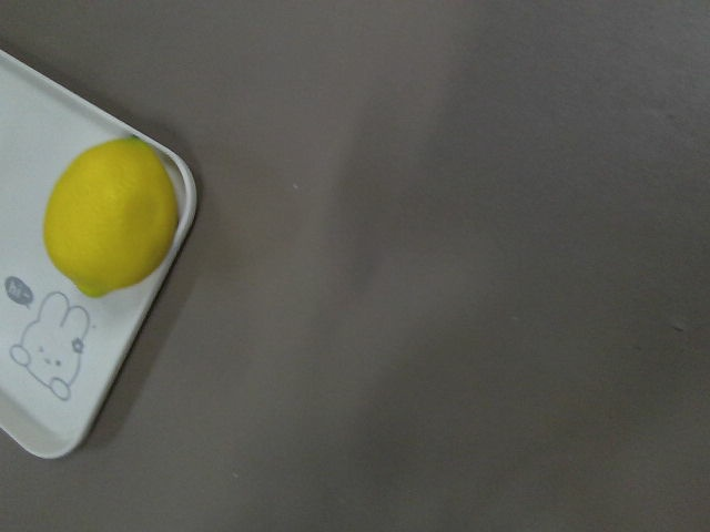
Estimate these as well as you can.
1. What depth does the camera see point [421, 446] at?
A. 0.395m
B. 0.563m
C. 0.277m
C.
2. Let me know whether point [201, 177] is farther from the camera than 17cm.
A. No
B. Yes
B.
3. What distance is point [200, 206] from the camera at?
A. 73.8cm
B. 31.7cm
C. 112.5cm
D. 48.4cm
B.
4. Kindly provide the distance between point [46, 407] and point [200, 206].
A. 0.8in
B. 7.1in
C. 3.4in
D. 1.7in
B.
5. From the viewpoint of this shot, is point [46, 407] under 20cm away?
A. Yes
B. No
B.
